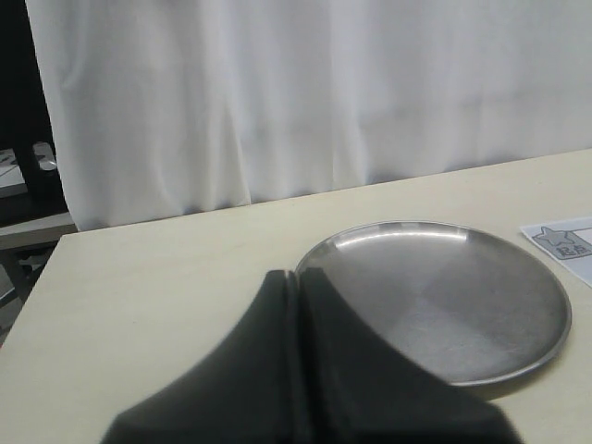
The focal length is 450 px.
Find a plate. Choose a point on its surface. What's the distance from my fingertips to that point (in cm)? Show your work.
Where the fingertips would meet: pixel (300, 322), depth: about 12.0 cm
Plate: pixel (469, 305), depth: about 42.5 cm
Forward = object depth - fingertip depth = 42.5 - 12.0 = 30.5 cm
Right of the fingertips: about 16.1 cm
Down from the fingertips: about 6.5 cm
Straight-line distance = sqrt(forward^2 + right^2 + down^2) = sqrt(30.5^2 + 16.1^2 + 6.5^2) = 35.1 cm
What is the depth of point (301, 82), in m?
0.640
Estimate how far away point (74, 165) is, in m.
0.628
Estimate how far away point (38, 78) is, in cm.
62.2
